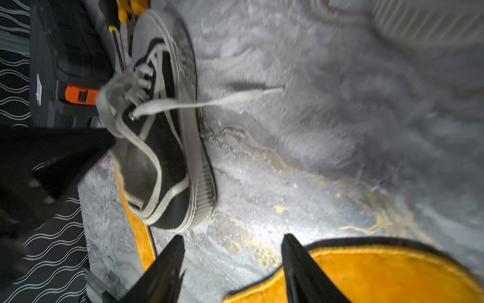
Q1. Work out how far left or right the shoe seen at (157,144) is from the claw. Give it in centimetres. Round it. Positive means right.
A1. -8

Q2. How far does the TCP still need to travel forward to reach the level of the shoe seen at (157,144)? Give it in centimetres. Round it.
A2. 9

